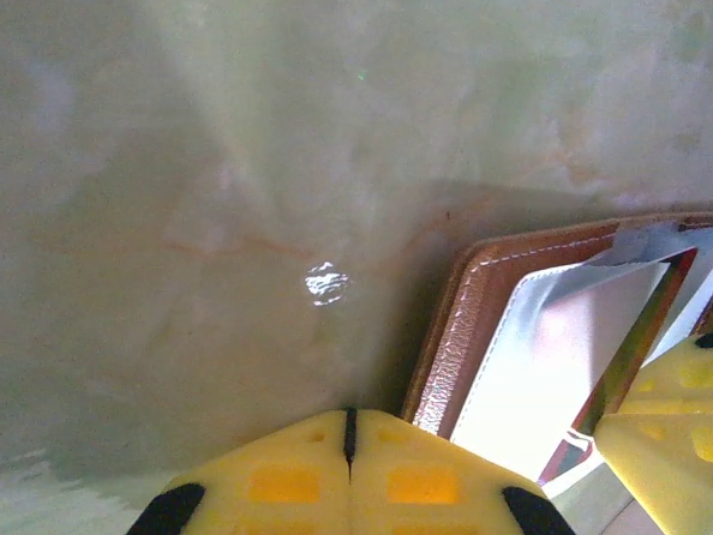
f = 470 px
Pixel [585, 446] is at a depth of 6 in.
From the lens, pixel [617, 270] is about 4 in away.
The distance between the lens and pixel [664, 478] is 5 in.
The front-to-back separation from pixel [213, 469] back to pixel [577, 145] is 1 in.
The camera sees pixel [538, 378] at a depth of 4 in.
